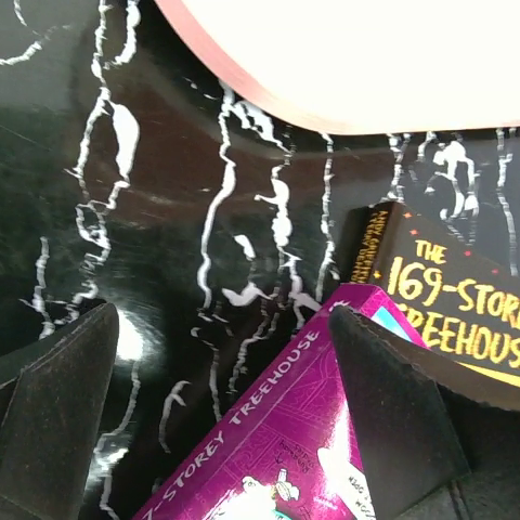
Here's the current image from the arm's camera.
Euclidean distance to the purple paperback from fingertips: 2.0in
